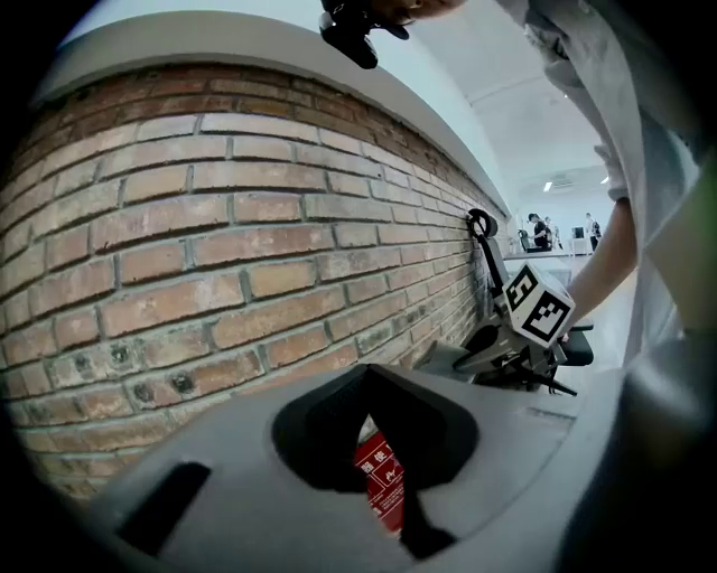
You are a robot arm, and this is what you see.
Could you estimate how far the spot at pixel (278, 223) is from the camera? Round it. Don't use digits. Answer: ten inches
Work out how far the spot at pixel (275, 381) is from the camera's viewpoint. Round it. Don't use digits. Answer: ten inches
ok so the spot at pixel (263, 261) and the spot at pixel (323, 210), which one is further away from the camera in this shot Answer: the spot at pixel (323, 210)
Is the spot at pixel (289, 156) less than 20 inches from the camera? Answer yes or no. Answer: yes
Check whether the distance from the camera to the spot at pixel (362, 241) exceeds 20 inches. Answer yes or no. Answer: no
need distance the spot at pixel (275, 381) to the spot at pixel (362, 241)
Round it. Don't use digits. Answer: thirteen inches
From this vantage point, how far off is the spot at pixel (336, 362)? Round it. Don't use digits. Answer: twelve inches
